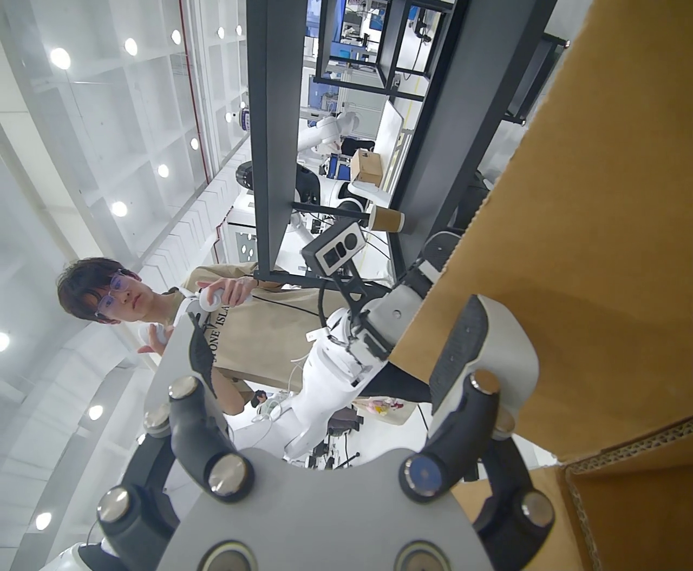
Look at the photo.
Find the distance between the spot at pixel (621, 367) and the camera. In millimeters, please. Approximately 100 mm.
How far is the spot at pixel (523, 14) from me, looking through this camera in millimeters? I'd say 290 mm.
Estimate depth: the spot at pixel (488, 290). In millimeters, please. Looks like 107 mm.
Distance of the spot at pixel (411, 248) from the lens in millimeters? I'd say 613 mm.
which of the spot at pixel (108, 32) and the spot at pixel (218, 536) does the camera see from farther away The spot at pixel (108, 32), it's more distant.
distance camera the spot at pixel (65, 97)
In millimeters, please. About 2498 mm.
